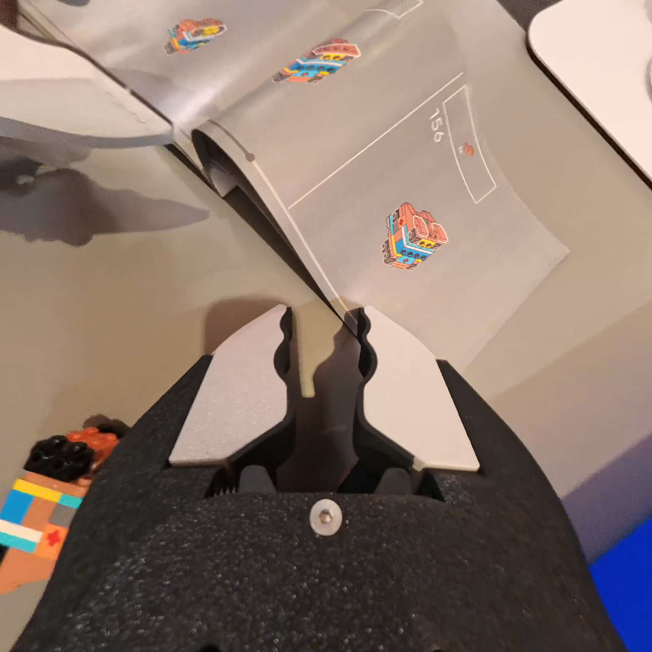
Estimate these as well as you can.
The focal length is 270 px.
(1) Quick one: depth of the point at 275,268? (in meters) Leave out the unit.
Solution: 0.152
(2) If you stretched a string from the point at 121,628 straight to the point at 29,178, how long would it be? (in meters) Leave out the unit.
Solution: 0.215
(3) Report the depth value at the point at 29,178. (in meters) Leave out the unit.
Solution: 0.150
(4) Looking at this photo, what's the depth of the point at 121,628? (in meters) Leave out the unit.
Solution: 0.038
(5) Please tell me the depth of the point at 309,225 as seen from the camera. (in meters) Leave out the unit.
Solution: 0.118
(6) Pick the nearer of the point at 606,521 and the point at 538,199.
Solution: point at 606,521
(7) What's the range from the camera to the point at 277,24? (in meters) Leave out the unit.
Solution: 0.159
